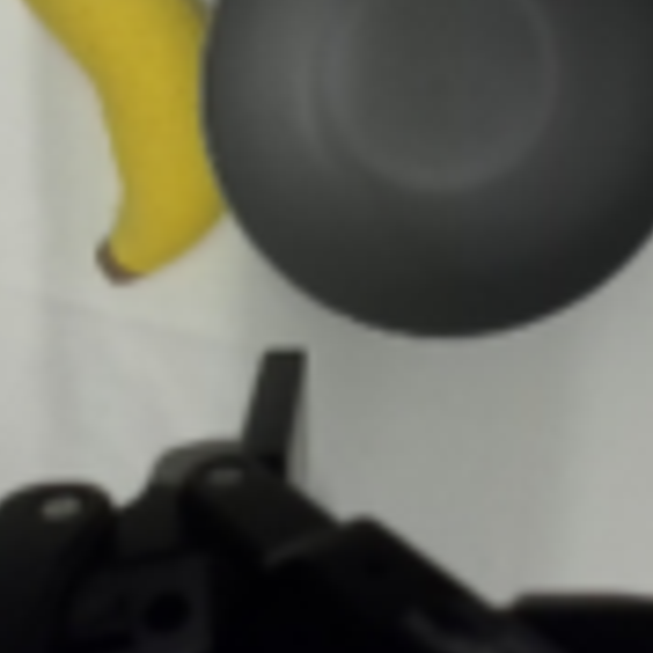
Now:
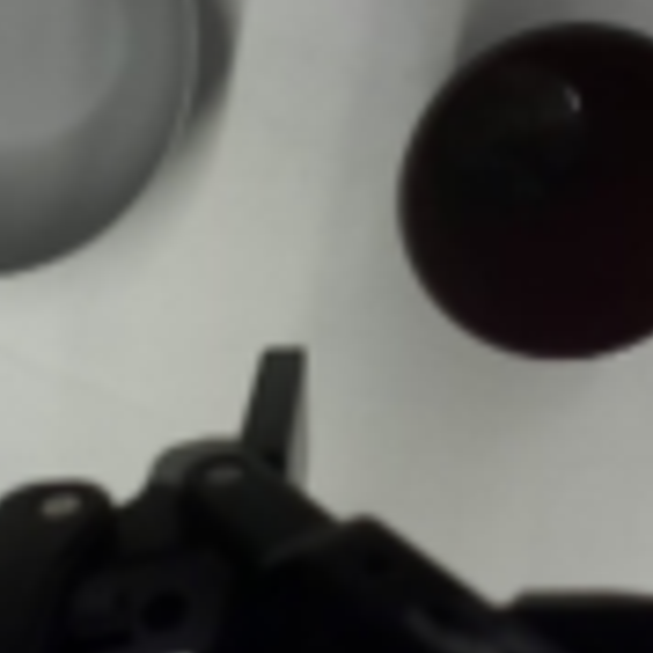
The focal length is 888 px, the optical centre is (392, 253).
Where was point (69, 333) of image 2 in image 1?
[499, 372]
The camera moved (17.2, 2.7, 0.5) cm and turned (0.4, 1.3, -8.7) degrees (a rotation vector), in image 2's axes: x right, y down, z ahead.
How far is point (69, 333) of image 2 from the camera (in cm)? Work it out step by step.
Match in image 1: (499, 372)
Lens distortion: small
Without the rotation = (499, 372) rotated by (-0.4, -1.3, 8.7) degrees = (459, 391)
Parallax in x = 459 - 69 = 390 px
Pixels from centre = 459 - 392 = 67 px
Depth = (focal length · move right - pixels from centre · move ahead) / parallax = (888 · 17.2 - 67 · 0.5) / 390 = (15273.6 - 33.5) / 390 = 15240.1 / 390 = 39.1 cm
